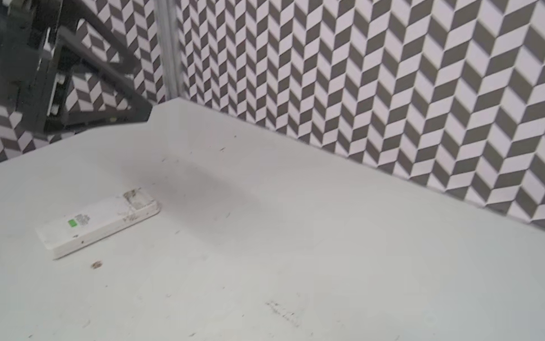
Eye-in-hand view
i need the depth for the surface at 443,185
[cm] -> About 53.8 cm
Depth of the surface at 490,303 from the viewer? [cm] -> About 36.0 cm
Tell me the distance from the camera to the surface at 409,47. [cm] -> About 51.3 cm
